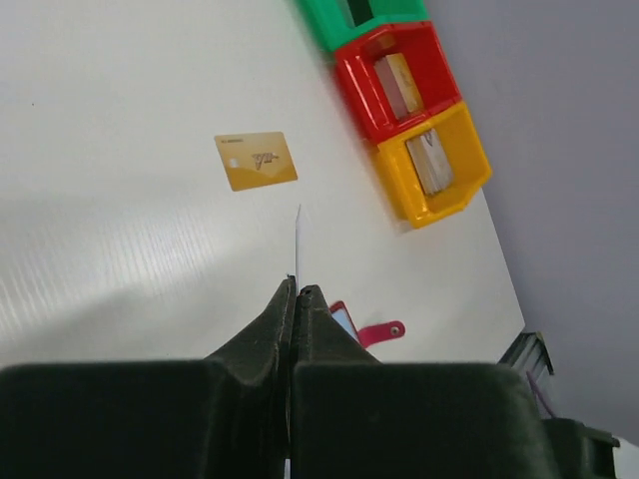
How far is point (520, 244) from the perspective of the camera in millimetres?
753

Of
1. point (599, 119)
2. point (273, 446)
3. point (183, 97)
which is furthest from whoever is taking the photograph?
point (599, 119)

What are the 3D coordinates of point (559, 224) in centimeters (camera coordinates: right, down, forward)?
(42.9, -3.7, 70.0)

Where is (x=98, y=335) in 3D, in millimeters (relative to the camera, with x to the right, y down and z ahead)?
(-148, 61, 257)

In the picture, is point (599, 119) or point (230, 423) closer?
point (230, 423)

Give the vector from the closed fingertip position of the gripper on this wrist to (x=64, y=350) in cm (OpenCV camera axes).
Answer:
(-15.5, 4.8, 9.3)

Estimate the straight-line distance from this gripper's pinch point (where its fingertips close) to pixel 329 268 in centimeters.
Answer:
26.9

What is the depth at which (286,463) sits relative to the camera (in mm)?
76

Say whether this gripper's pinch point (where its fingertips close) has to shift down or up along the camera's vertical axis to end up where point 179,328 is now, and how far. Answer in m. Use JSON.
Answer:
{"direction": "down", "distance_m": 0.045}

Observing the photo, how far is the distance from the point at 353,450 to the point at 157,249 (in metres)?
0.296

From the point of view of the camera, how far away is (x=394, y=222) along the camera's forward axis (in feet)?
1.709

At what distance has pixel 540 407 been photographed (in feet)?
2.392

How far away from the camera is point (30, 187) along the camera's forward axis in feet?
0.814

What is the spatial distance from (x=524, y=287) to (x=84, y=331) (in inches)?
29.85

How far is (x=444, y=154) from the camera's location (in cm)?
60.2

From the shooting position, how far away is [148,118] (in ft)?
1.027

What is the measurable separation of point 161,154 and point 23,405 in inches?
12.35

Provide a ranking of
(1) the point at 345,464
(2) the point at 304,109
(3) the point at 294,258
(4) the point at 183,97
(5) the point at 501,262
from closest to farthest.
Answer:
(1) the point at 345,464, (4) the point at 183,97, (3) the point at 294,258, (2) the point at 304,109, (5) the point at 501,262

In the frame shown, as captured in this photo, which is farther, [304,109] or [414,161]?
[414,161]

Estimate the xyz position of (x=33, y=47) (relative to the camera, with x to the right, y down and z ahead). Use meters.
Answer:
(-0.199, -0.136, 0.266)

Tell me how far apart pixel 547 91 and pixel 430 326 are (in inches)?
18.25

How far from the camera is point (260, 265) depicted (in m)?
0.357

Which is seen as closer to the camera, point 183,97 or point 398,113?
point 183,97

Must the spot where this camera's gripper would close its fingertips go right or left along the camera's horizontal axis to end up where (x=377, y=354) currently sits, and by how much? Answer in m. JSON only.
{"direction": "right", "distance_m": 0.070}

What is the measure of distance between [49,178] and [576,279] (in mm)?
793

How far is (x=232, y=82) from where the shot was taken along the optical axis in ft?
1.249

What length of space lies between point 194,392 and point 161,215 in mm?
295
